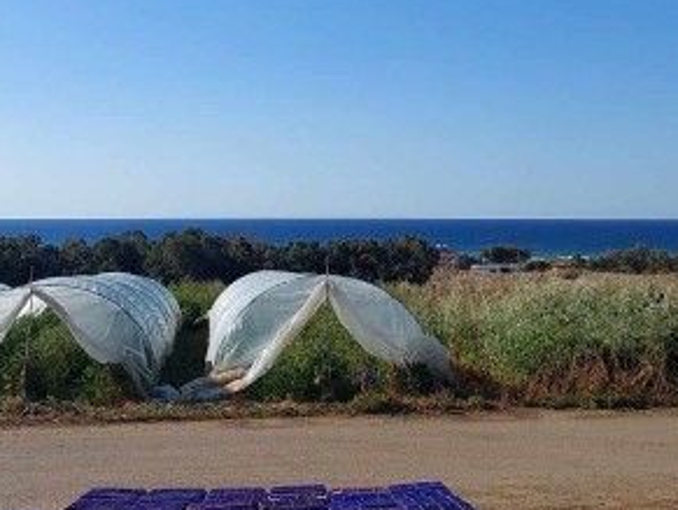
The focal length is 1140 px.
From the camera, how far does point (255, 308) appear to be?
61.4ft

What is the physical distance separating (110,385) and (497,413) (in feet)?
18.6

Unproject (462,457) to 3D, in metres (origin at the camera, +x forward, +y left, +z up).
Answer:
(12.93, -1.38, -2.26)

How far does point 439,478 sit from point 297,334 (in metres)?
6.39

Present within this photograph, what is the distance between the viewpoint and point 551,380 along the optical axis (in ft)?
55.9

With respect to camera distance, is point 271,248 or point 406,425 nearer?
point 406,425

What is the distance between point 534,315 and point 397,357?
9.57ft

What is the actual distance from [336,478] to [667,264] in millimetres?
44654

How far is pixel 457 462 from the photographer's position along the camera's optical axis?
12663 millimetres

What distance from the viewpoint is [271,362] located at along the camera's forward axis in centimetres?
1732

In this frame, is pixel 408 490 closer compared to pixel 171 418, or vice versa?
pixel 408 490

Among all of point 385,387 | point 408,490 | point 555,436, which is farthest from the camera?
point 385,387

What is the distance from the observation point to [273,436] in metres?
14.3

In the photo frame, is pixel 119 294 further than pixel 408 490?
Yes

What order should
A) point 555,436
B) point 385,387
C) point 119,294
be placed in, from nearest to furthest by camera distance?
point 555,436 < point 385,387 < point 119,294

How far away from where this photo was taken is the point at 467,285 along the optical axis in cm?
2901

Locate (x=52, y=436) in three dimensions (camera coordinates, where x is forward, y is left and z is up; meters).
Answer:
(14.38, 3.59, -2.27)

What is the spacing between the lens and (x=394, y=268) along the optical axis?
45.3 m

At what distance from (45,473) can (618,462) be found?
6.19 m

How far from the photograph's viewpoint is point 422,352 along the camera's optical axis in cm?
1731

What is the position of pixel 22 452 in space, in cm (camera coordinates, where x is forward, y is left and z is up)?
(1326, 365, -227)

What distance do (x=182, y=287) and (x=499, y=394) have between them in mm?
17594

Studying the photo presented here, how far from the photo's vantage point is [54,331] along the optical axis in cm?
1834
